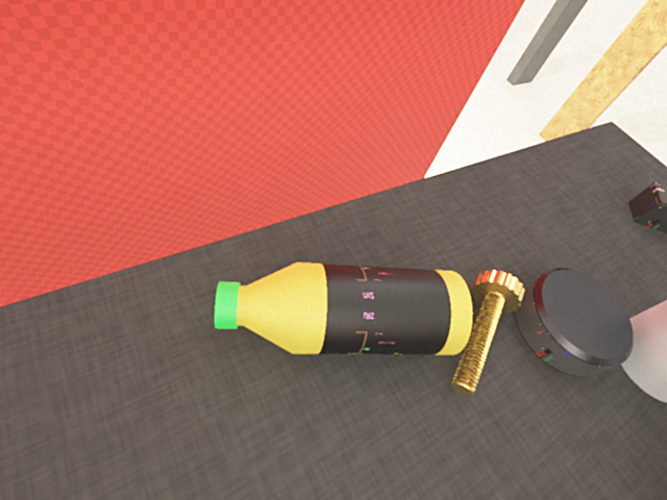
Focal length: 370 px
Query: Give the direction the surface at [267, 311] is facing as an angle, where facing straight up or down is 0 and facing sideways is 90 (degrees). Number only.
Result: 43
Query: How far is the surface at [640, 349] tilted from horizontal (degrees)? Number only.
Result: 88
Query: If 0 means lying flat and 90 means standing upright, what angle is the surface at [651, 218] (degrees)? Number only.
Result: 90
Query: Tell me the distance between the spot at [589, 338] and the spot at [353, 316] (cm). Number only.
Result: 19.1
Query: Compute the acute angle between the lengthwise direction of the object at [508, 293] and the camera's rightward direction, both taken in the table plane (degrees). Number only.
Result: 59
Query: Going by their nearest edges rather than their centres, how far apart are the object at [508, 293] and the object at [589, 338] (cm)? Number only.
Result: 0.4
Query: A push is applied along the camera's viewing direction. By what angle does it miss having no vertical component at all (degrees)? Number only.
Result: 55
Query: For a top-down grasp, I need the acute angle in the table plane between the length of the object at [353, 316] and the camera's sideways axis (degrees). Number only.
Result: 3
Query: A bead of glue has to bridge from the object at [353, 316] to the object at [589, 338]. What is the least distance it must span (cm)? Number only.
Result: 7.6
